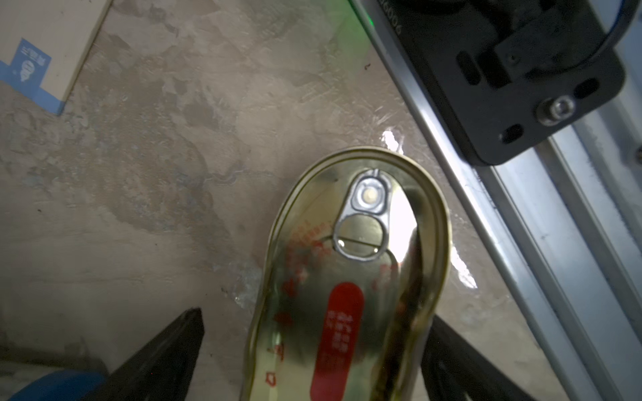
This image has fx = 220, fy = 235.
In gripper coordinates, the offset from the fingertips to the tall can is 0.015 m right, 0.028 m up and 0.001 m back.
